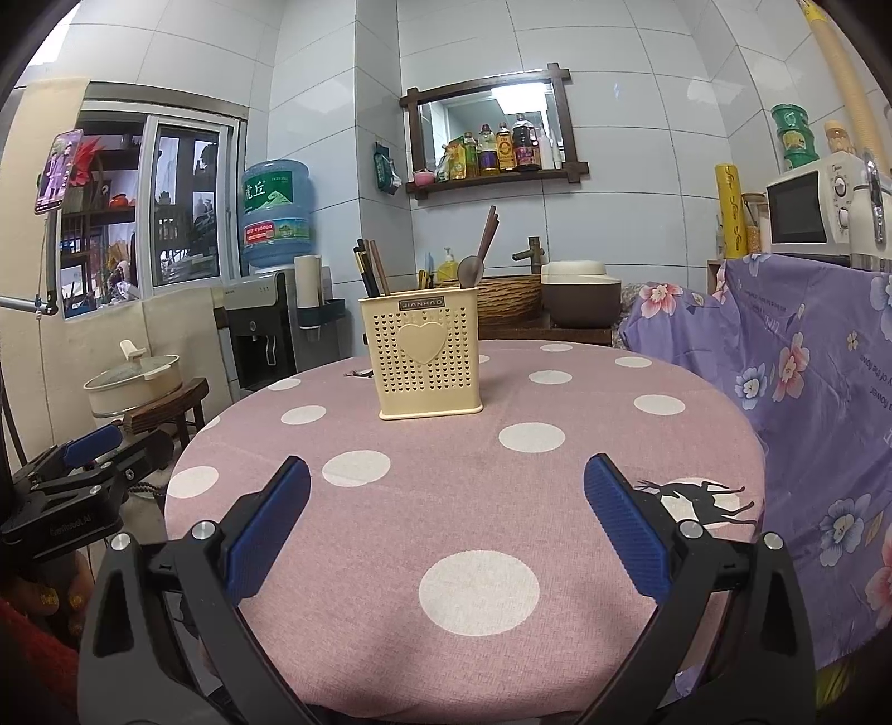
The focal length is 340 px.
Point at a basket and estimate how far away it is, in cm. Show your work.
Pixel: (422, 336)
Edges: (371, 357), (478, 349)
Size in the image = √((478 − 371)² + (357 − 349)²) = 107 px
True size ≈ 13.0 cm
Depth = focal length × true size ÷ size in the image = 340 × 13.0 ÷ 107 = 41.3 cm
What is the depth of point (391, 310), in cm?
39.4
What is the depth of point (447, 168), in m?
1.258
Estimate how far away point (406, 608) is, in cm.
16.0
